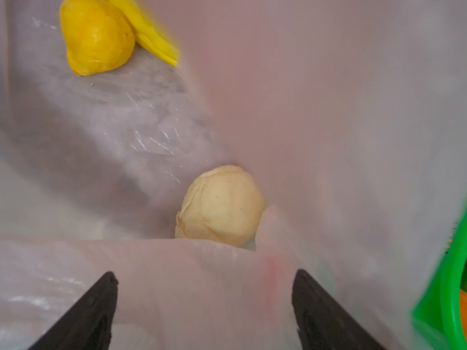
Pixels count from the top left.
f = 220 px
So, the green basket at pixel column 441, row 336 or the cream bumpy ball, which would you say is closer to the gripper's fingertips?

the cream bumpy ball

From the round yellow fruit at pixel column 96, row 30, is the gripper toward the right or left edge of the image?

right

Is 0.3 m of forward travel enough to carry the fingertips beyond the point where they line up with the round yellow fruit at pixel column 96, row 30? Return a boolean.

true

